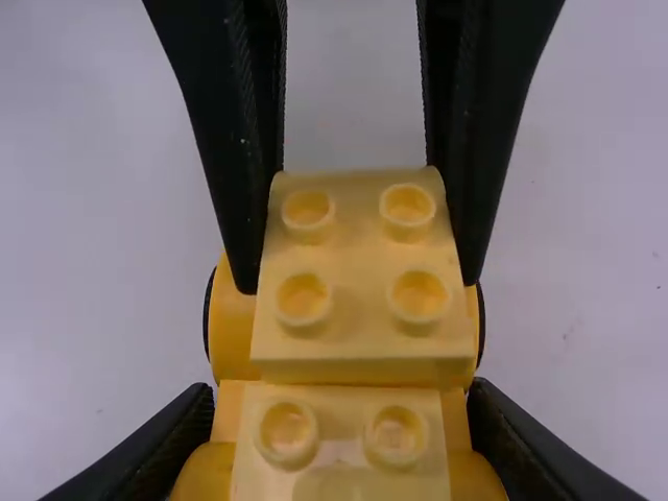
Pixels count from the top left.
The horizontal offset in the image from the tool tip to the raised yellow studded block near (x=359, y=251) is 0.3 centimetres right.
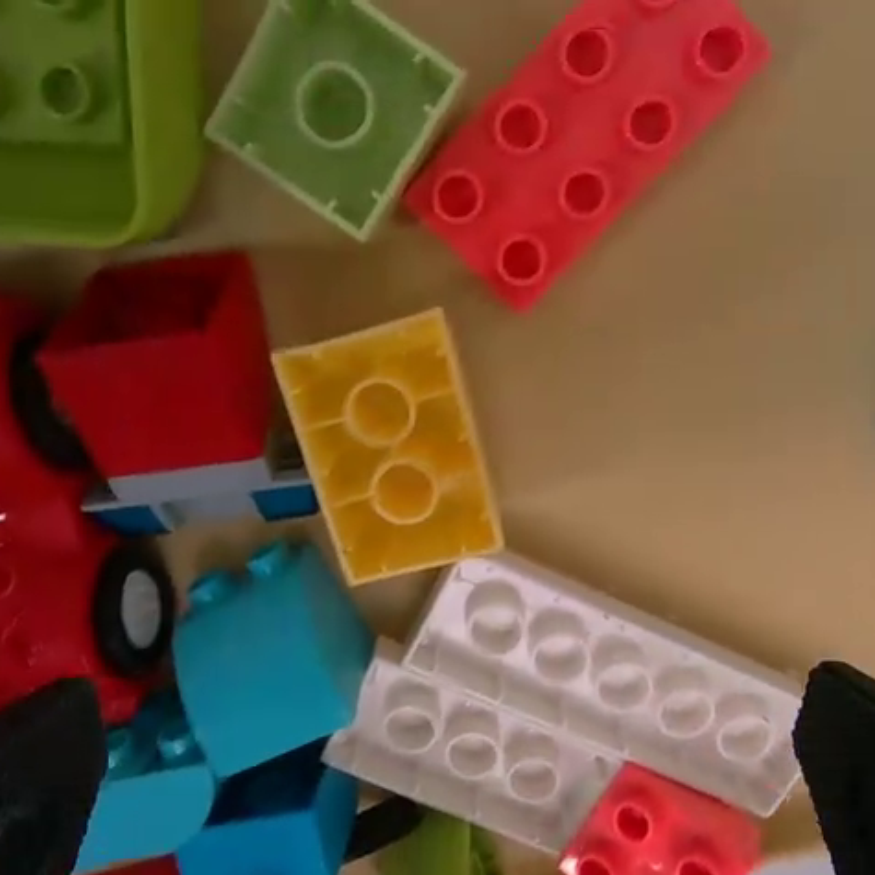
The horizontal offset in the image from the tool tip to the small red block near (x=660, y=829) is 4.7 centimetres right.
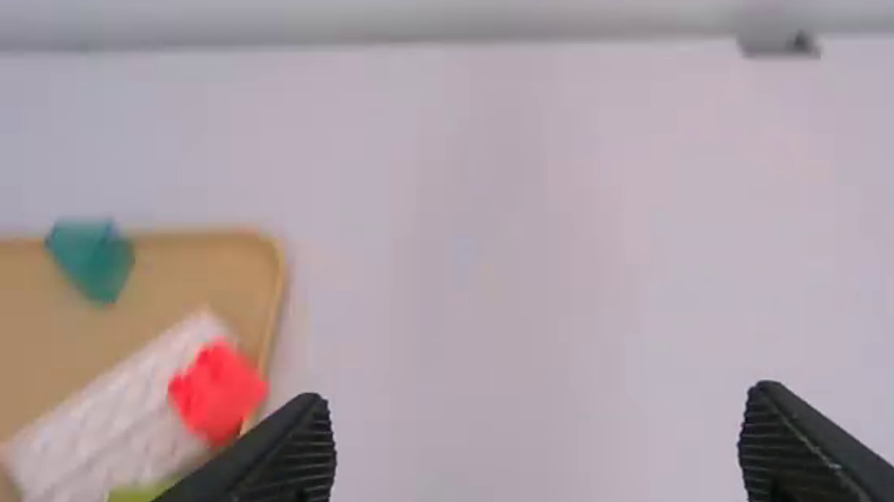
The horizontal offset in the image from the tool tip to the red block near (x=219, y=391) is 14.0 centimetres left.
